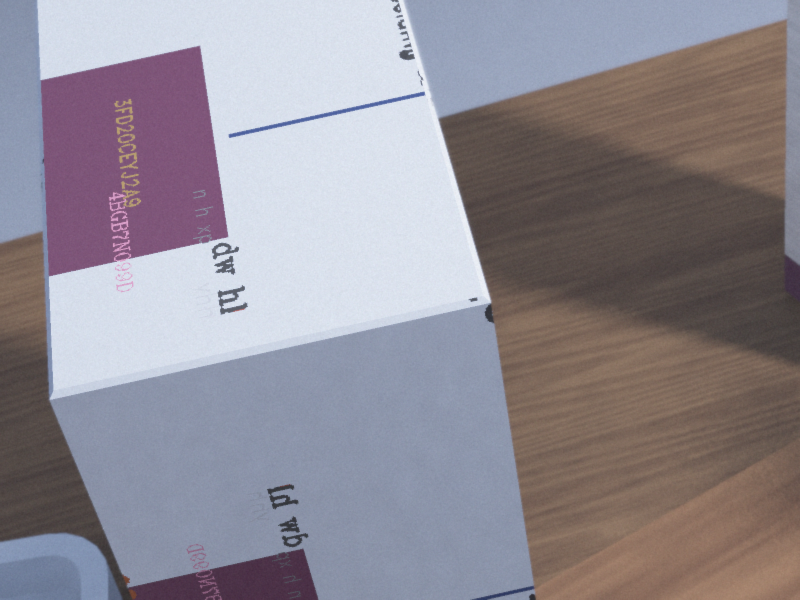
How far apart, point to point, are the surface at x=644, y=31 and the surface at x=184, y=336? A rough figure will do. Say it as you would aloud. one thousand four hundred thirty-eight millimetres
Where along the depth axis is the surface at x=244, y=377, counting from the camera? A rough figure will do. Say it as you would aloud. two hundred forty-eight millimetres
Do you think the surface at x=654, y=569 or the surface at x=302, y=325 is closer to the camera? the surface at x=302, y=325
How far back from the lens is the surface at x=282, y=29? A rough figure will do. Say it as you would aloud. two hundred ninety-four millimetres
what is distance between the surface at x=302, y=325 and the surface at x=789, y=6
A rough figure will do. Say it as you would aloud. two hundred thirty-seven millimetres
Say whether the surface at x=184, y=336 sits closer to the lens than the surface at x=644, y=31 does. yes
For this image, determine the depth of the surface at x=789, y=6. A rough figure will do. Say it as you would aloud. four hundred forty-four millimetres
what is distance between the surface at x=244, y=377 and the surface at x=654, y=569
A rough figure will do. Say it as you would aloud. two hundred thirty millimetres
